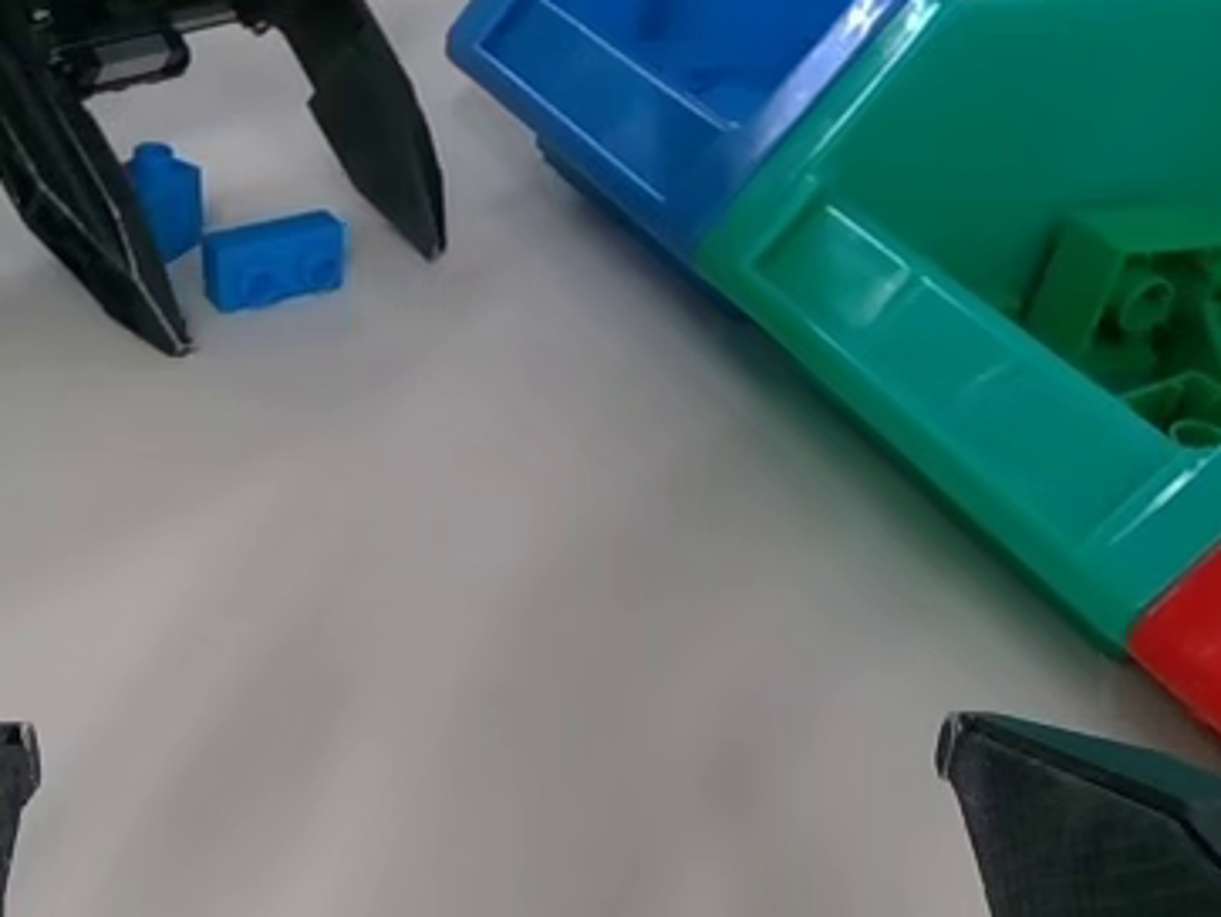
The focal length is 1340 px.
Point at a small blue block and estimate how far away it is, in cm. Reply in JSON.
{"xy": [274, 261], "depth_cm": 28.9}
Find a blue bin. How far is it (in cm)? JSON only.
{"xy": [679, 1], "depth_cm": 34.8}
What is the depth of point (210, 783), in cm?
19.8
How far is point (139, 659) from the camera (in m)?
0.216
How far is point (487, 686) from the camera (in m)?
0.217
